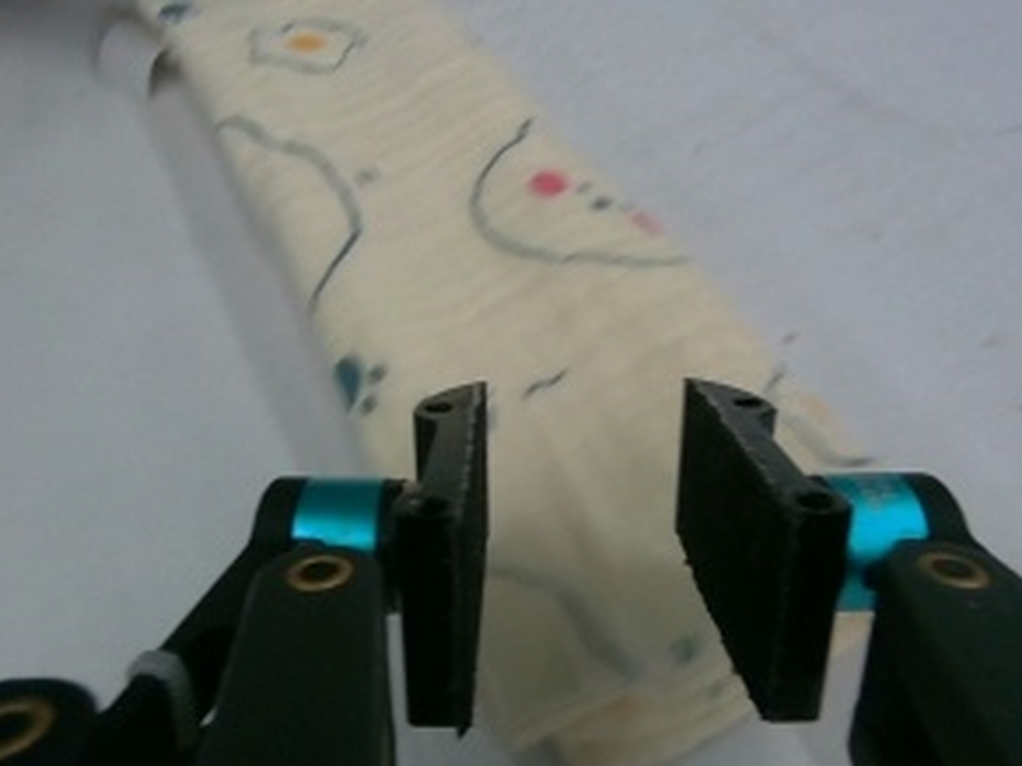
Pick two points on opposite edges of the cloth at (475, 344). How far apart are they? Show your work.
Actual span ≈ 7.6 cm
Edge pixels: (350, 406), (677, 246)
Span in pixels = √((677 - 350)² + (406 - 246)²) = 364 px
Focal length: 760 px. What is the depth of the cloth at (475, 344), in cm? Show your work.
Depth = focal length × actual span / span in pixels = 760 × 7.6 / 364 = 15.9 cm
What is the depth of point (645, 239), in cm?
16.3
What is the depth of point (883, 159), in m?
0.180
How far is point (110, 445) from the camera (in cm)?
16.5
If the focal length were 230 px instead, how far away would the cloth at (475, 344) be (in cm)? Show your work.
Depth = focal length × actual span / span in pixels = 230 × 7.6 / 364 = 4.8 cm
